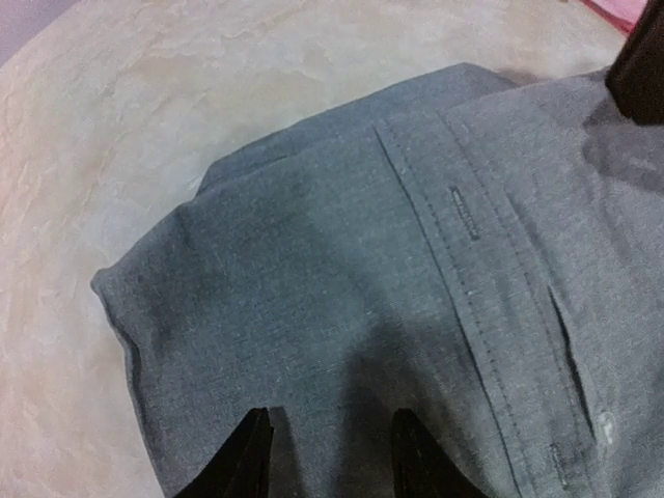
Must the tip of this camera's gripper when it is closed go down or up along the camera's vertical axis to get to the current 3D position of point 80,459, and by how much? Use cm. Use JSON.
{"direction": "down", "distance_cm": 5.5}

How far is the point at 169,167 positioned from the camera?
0.167 m

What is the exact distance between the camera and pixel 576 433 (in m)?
0.077

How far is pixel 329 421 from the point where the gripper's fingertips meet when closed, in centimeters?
0.3

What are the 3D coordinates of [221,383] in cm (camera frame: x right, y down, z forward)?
(-3.5, 4.5, 10.4)

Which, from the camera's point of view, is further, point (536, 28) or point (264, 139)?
point (536, 28)

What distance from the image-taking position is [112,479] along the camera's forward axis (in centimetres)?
12.0

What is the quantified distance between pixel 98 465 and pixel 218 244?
0.429 feet

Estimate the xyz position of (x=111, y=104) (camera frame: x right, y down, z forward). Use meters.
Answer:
(-0.142, -0.090, 0.187)

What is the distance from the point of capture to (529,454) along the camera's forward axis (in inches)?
3.10

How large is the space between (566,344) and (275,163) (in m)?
0.116

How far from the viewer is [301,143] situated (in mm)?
136

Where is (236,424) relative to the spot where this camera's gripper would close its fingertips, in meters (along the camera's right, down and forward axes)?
(-0.030, 0.005, 0.007)

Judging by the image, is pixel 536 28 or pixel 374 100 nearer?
pixel 374 100

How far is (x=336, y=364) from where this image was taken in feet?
0.329

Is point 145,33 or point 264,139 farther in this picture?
point 145,33

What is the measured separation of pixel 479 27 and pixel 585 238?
0.163 m

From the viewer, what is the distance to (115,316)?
0.107 meters

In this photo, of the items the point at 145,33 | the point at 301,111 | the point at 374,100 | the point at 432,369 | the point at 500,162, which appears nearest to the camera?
the point at 432,369

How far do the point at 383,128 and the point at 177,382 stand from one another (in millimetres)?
114

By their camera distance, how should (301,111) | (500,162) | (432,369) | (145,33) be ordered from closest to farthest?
(432,369) → (500,162) → (301,111) → (145,33)

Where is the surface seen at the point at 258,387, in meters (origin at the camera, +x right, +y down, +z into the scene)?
(-0.022, 0.045, 0.102)

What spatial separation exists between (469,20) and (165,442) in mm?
275

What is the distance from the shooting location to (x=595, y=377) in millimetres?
82

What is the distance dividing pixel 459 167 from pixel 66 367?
201 millimetres

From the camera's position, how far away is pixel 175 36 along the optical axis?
20.2 cm

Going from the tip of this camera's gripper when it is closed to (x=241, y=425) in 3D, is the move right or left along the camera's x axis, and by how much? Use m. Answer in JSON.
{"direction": "left", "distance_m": 0.023}
